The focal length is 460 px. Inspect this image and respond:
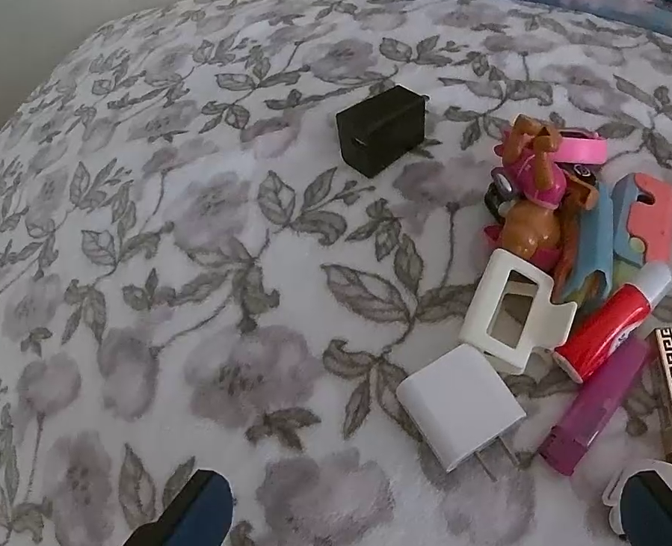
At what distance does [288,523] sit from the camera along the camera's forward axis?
0.189 meters

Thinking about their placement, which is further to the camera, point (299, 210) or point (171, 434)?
point (299, 210)

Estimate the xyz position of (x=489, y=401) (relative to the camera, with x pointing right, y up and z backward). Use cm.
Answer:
(6.3, -5.3, -17.8)

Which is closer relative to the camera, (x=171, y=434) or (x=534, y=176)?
(x=534, y=176)

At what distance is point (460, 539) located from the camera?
17.0 cm

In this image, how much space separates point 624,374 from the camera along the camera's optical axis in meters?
0.184

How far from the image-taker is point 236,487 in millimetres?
204

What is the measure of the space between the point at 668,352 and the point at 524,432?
85 mm

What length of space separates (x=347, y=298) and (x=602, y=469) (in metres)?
0.157

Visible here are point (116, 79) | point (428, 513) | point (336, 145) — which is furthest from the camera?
point (116, 79)

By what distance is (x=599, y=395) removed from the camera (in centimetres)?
18.2

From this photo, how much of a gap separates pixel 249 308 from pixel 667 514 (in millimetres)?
225

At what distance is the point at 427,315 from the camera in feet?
0.762

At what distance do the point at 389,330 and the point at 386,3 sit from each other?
380 mm

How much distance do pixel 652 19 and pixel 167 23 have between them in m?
0.584

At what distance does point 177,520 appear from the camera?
8.2 centimetres

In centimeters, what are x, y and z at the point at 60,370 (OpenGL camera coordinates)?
(-18.8, -5.6, -26.5)

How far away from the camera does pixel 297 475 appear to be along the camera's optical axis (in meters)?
0.201

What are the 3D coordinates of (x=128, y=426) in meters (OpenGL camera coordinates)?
(-0.122, -0.081, -0.233)

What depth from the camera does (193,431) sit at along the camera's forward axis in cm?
22.4

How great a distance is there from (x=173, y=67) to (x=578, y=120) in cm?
40.0

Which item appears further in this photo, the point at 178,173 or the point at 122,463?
the point at 178,173

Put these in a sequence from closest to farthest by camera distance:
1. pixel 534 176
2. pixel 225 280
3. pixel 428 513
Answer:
pixel 428 513 → pixel 534 176 → pixel 225 280
